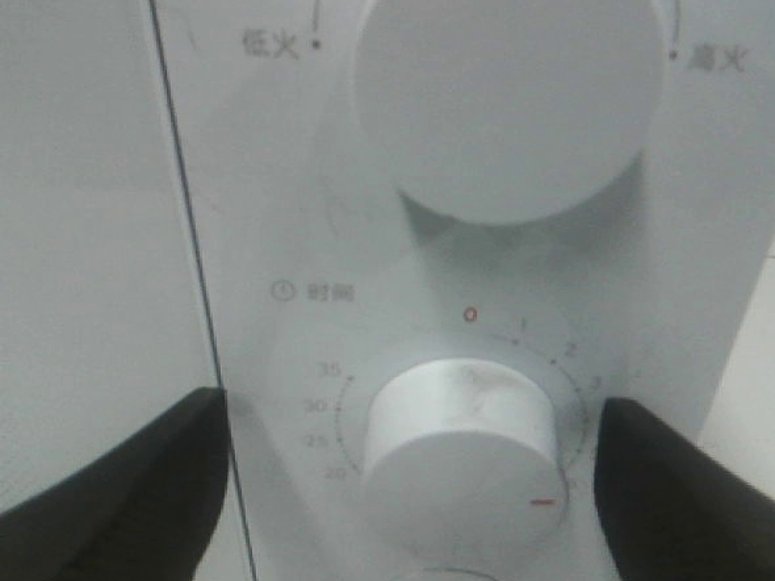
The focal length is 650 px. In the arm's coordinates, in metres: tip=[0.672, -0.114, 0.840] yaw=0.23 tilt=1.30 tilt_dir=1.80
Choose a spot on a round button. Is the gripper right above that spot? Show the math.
Round button: pixel (506, 93)
Where the gripper would land: (422, 438)
Error right in the picture ≈ 0.007 m
Error up in the picture ≈ -0.006 m (measured parallel to the ground, though from here the point appears above the landing spot)
Picture right, in the arm's axes = (cos(yaw), sin(yaw)) = (cos(0.23), sin(0.23)) = (0.974, 0.228)
Picture up, in the arm's axes = (-sin(yaw), cos(yaw)) = (-0.228, 0.974)
Move = error right × picture right + error up × picture up = 0.007 × (0.974, 0.228) + (-0.006) × (-0.228, 0.974) = (0.008, -0.004) m
Goal = tip + move = (0.672, -0.114) + (0.008, -0.004) = (0.680, -0.118) m
Length of the move = √(0.008² + (-0.004)²) = 0.009 m
Lined up (within 0.02 m)? 0.009 < 0.02, so yes
